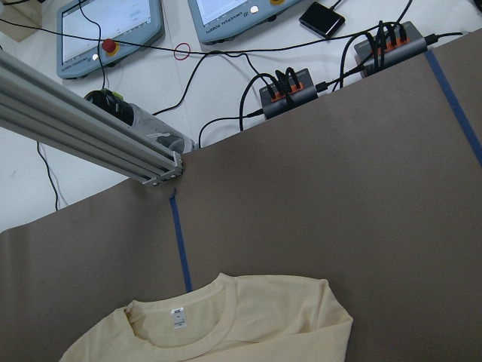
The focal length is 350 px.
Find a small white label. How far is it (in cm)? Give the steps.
Pixel: (178, 314)
Opposite edges: (176, 309), (180, 327)
Apparent span = √((180 - 176)² + (327 - 309)²) = 18 px
Physical span ≈ 2.5 cm
Depth = focal length · physical span / apparent span = 350 · 2.5 / 18 = 48.6 cm
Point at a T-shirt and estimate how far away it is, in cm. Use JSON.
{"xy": [253, 318], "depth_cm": 44.8}
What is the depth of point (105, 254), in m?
0.560
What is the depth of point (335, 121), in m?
0.473
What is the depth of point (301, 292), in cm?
43.4
